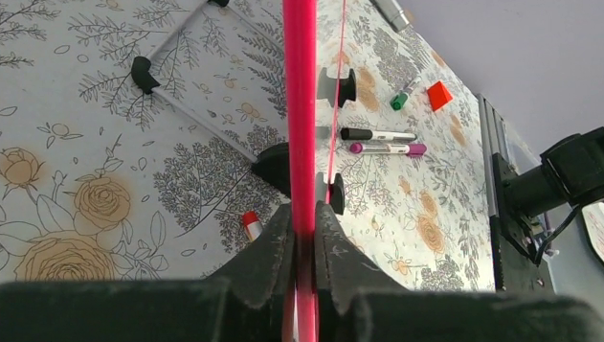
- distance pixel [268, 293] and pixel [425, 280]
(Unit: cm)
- Best guess: 32.1 centimetres.
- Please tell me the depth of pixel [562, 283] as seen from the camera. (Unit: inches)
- Maybe 22.9 inches.
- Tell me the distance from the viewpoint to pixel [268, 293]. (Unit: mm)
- Pixel [268, 293] sits about 73 millimetres away.
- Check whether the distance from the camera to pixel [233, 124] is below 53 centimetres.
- Yep.
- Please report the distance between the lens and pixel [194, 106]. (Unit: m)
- That's 0.284 metres.
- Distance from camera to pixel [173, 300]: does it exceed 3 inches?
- Nope.
